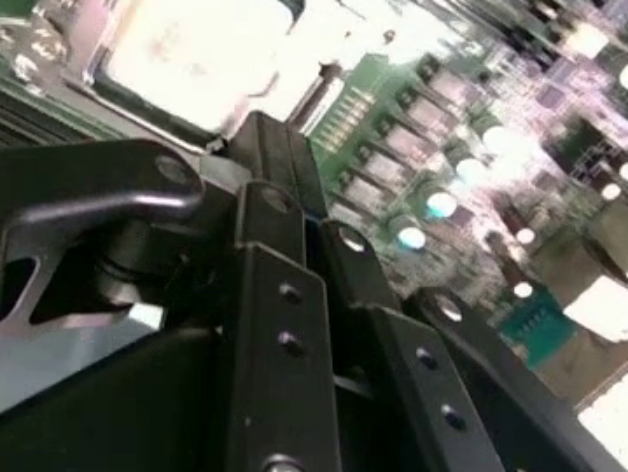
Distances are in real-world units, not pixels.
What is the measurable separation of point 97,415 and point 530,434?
0.208 feet

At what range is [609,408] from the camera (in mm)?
231

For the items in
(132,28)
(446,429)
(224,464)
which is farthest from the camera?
(132,28)

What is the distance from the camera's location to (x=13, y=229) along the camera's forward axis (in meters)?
0.08

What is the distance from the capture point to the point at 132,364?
0.251 ft

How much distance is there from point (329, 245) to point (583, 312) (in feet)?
0.43

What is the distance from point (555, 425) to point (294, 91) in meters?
0.12

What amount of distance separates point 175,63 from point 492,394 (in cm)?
12.4

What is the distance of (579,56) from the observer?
0.624ft

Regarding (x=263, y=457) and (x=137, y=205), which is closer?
(x=263, y=457)

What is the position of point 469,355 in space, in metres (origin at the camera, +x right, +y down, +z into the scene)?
(0.023, 0.018, 0.112)

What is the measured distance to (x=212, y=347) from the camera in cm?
8.6

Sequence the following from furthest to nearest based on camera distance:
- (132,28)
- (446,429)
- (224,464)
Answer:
(132,28) → (446,429) → (224,464)

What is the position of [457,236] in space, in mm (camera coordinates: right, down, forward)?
(47, 0, 241)

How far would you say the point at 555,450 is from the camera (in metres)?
0.10

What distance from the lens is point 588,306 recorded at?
225 mm

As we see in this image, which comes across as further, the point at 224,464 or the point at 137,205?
the point at 137,205

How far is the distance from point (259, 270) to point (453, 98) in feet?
0.43

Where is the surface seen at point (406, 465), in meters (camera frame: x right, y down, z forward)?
(0.010, 0.026, 0.082)

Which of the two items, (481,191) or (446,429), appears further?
(481,191)

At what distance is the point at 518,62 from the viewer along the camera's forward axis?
0.21 m

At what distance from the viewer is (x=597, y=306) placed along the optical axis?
22.5cm

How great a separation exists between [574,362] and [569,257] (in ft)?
0.12
